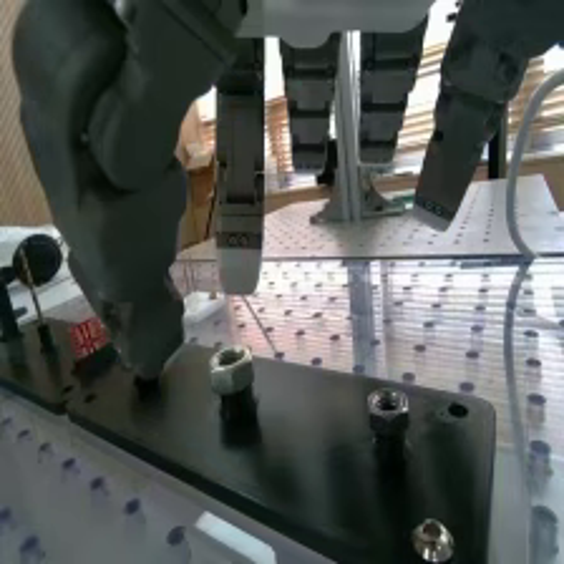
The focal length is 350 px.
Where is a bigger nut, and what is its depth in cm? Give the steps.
Position in the image: (232, 366)
Edges: (213, 372), (253, 367)
Size in pixels = √((253 - 213)² + (372 - 367)²) = 40 px
True size ≈ 1.7 cm
Depth = focal length × true size / size in pixels = 350 × 1.7 / 40 = 14.9 cm
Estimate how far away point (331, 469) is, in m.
0.116
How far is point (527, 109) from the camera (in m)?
0.189
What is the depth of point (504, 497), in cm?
10.4
